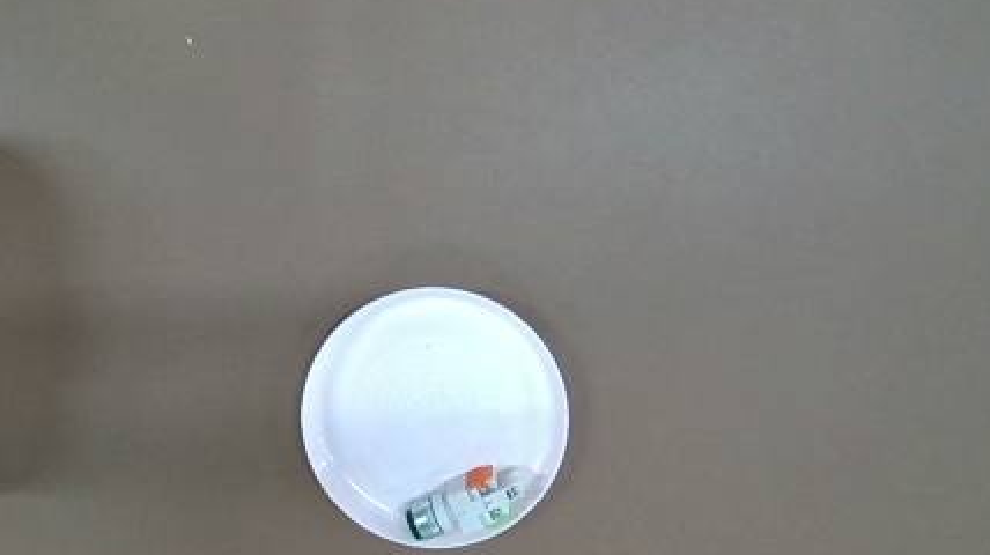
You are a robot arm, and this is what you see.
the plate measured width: 7.3 in.
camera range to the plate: 24.7 in.
